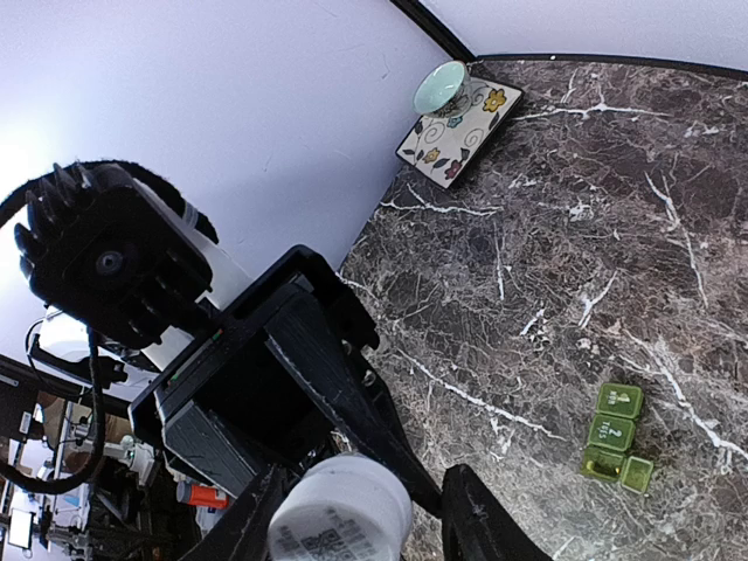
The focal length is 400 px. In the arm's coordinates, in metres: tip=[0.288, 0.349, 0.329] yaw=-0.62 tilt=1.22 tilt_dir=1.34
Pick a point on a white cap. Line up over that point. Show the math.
White cap: pixel (348, 511)
Spot straight below the gripper: (398, 487)
Offset right in the image ≈ 0.022 m, ignoring height (the point only appears left of the landing spot because of the viewpoint)
Offset up in the image ≈ -0.009 m
Image right, in the arm's axes = (cos(yaw), sin(yaw)) = (cos(-0.62), sin(-0.62)) = (0.814, -0.581)
Image up, in the arm's axes = (-sin(yaw), cos(yaw)) = (0.581, 0.814)
Move = offset right * image right + offset up * image up = 0.022 * (0.814, -0.581) + (-0.009) * (0.581, 0.814) = (0.013, -0.020) m
Goal = tip + move = (0.288, 0.349) + (0.013, -0.020) = (0.301, 0.329) m
Distance to move = sqrt(0.013^2 + (-0.020)^2) = 0.024 m
Lined up already (within 0.02 m)? 0.024 >= 0.02, so no
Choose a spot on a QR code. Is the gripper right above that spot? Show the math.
QR code: pixel (329, 546)
Spot straight below the gripper: (398, 487)
Offset right in the image ≈ 0.017 m, ignoring height (the point only appears left of the landing spot because of the viewpoint)
Offset up in the image ≈ -0.015 m
Image right, in the arm's axes = (cos(yaw), sin(yaw)) = (cos(-0.62), sin(-0.62)) = (0.814, -0.581)
Image up, in the arm's axes = (-sin(yaw), cos(yaw)) = (0.581, 0.814)
Move = offset right * image right + offset up * image up = 0.017 * (0.814, -0.581) + (-0.015) * (0.581, 0.814) = (0.005, -0.022) m
Goal = tip + move = (0.288, 0.349) + (0.005, -0.022) = (0.293, 0.327) m
Distance to move = sqrt(0.005^2 + (-0.022)^2) = 0.023 m
Lined up (within 0.02 m)? 0.023 >= 0.02, so no
